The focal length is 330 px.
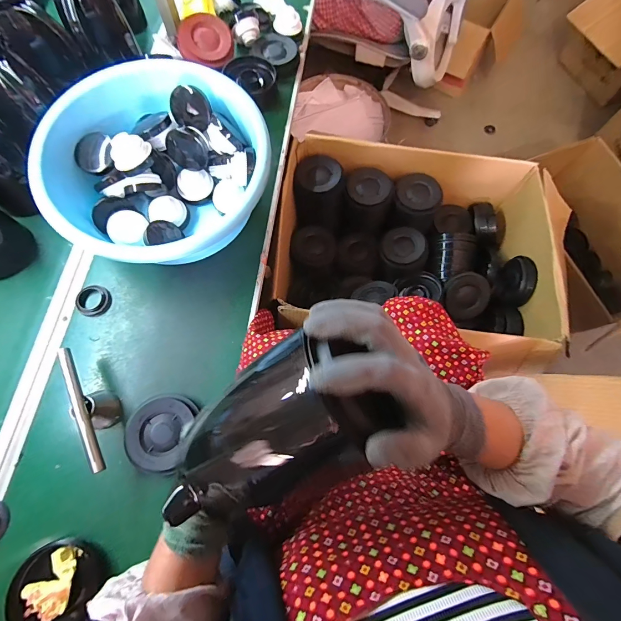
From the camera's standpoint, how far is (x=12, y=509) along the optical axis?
485 millimetres

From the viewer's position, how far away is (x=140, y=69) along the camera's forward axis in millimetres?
584

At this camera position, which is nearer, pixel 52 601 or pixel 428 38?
pixel 52 601

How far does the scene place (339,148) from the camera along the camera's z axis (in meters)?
0.791

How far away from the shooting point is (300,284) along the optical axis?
0.873 meters

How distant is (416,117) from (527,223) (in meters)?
1.090

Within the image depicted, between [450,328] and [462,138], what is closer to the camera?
[450,328]

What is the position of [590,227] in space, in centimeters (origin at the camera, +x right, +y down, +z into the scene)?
(125.4, -37.2, 146.2)

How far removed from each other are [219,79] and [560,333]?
2.645ft

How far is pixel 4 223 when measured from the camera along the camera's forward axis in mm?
580

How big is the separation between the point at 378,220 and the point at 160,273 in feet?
1.730

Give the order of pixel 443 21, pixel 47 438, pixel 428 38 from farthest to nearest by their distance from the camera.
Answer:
pixel 443 21 > pixel 428 38 > pixel 47 438

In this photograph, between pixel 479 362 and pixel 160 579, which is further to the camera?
pixel 479 362

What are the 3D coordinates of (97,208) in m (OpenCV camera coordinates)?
(-0.387, -0.186, 0.592)

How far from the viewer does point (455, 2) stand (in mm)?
1101

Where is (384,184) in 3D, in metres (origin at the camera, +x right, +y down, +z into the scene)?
(0.181, -0.309, 0.799)

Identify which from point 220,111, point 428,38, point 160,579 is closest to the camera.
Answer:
point 160,579

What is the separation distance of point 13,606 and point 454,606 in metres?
0.553

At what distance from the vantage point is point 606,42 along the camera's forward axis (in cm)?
160.3

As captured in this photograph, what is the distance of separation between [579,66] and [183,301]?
8.379 feet

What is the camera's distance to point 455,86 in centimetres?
160.1

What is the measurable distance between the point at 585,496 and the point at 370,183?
2.351 feet

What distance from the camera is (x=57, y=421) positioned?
1.809 ft
